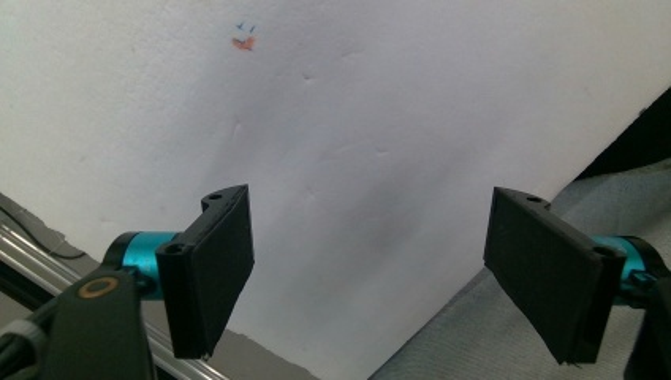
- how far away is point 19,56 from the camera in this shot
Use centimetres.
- Depth: 14.8 centimetres.
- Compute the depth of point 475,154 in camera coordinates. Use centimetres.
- About 14.2 centimetres.
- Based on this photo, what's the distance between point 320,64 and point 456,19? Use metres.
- That's roughly 0.054 metres.
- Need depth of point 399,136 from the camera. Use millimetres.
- Roughly 143 millimetres from the viewpoint.
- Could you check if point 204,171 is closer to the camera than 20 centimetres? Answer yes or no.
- Yes.
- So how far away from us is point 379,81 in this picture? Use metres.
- About 0.138 metres.
